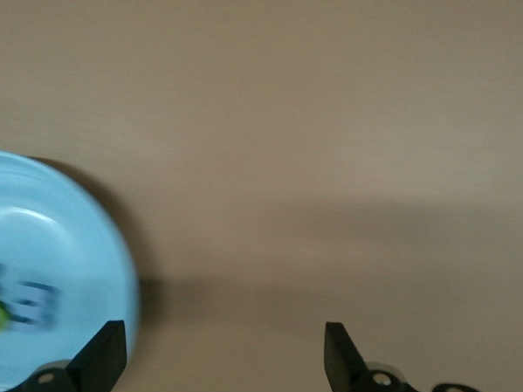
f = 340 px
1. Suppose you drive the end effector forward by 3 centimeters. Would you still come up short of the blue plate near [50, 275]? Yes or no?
yes
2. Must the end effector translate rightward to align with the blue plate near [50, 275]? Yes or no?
no
